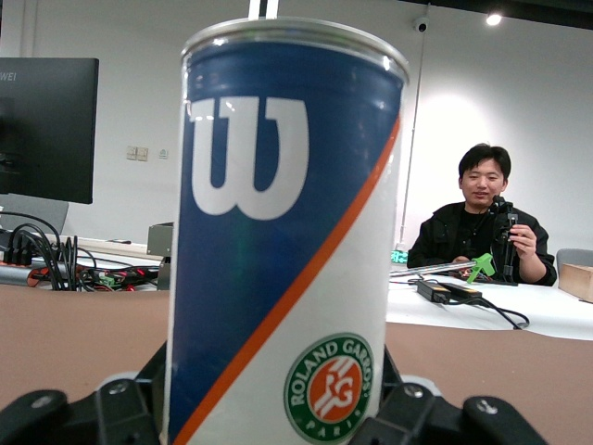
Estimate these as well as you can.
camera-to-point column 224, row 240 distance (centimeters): 9.1
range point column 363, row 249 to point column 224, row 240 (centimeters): 3.6
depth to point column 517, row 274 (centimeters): 130.6
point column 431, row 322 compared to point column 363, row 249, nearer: point column 363, row 249
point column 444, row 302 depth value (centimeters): 80.3
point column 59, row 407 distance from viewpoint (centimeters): 10.2
